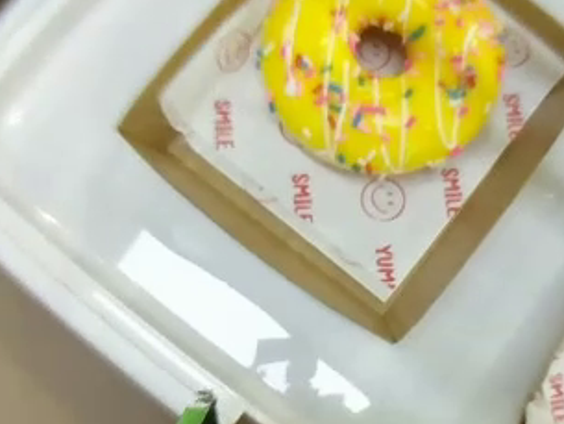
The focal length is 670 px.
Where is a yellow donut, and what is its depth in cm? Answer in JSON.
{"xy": [365, 121], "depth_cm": 23.7}
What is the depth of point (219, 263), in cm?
25.3
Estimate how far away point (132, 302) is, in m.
0.25
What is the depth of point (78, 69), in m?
0.26
